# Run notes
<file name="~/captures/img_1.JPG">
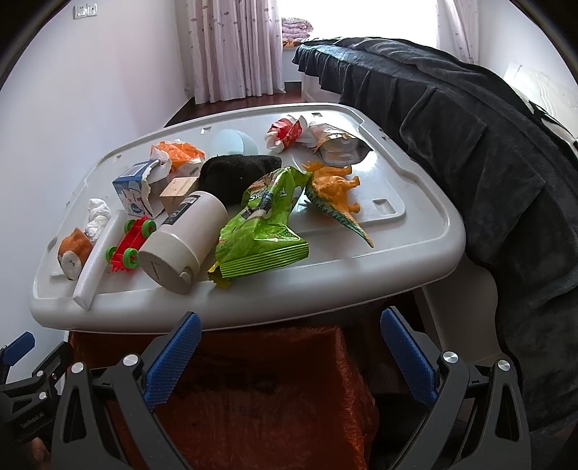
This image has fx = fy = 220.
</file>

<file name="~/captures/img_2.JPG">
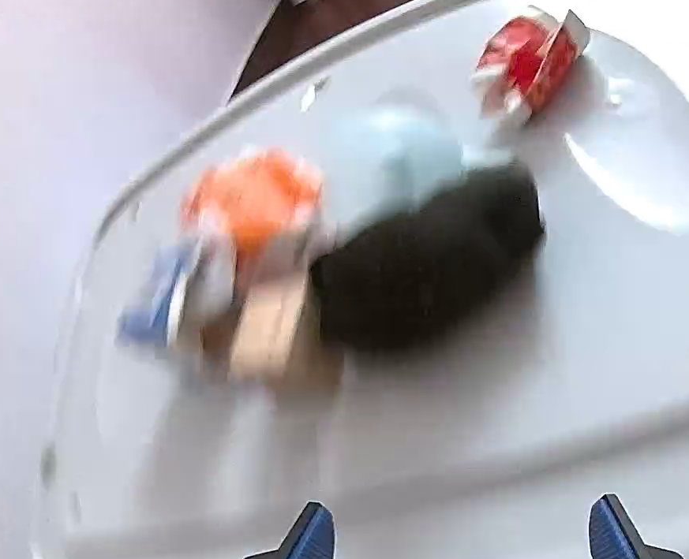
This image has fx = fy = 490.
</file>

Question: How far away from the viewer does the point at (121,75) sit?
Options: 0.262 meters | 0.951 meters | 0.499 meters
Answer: 0.951 meters

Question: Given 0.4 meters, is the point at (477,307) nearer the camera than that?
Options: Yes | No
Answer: Yes

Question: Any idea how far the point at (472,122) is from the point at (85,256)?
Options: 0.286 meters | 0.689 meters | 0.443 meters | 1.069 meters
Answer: 0.443 meters

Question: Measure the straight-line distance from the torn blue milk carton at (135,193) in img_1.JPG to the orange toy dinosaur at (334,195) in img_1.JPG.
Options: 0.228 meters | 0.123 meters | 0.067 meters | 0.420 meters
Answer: 0.228 meters

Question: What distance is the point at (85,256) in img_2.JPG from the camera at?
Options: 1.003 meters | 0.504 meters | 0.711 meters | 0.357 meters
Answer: 0.504 meters

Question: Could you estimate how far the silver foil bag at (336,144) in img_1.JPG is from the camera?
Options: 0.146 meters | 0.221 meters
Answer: 0.221 meters

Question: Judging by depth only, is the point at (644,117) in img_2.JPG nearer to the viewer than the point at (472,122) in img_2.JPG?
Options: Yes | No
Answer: Yes

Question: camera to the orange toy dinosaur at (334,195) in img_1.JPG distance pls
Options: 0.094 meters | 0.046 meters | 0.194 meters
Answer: 0.194 meters

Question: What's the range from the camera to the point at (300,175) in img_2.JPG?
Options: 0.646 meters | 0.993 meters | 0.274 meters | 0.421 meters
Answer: 0.274 meters

